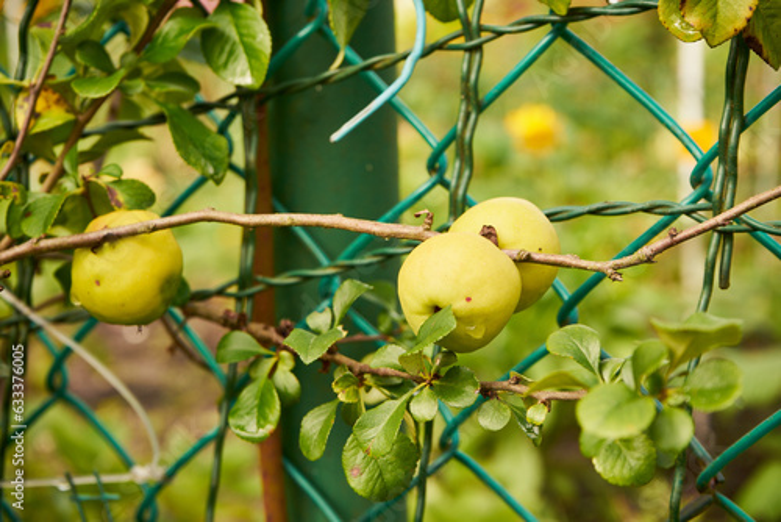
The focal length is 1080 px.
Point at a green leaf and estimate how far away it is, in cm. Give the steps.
Pixel: (697, 335)
Edge pixels: (661, 339), (741, 330)
Apparent size = √((741 - 661)² + (339 - 330)²) = 81 px
Actual size ≈ 3.3 cm
Depth = focal length · actual size / apparent size = 1080 · 3.3 / 81 = 44.0 cm
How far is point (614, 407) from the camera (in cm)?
44.1
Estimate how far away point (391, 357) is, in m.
0.538
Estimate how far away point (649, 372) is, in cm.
46.3
